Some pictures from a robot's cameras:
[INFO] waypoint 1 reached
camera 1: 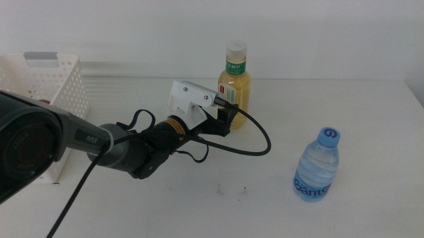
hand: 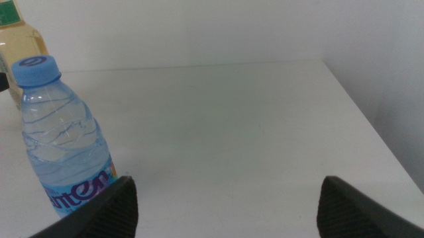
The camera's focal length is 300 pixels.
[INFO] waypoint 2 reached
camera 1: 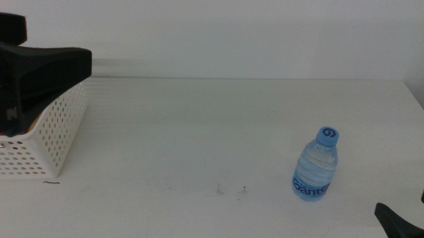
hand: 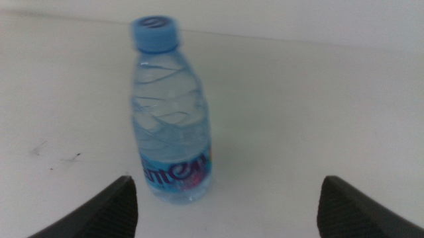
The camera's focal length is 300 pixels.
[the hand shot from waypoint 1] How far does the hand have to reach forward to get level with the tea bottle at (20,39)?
305 mm
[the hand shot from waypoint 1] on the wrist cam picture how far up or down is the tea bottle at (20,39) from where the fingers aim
Up 35 mm
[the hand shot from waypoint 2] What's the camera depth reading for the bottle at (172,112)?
218 mm
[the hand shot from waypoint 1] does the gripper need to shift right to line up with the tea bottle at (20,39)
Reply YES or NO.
NO
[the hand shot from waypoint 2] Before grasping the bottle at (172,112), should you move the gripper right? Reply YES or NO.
NO
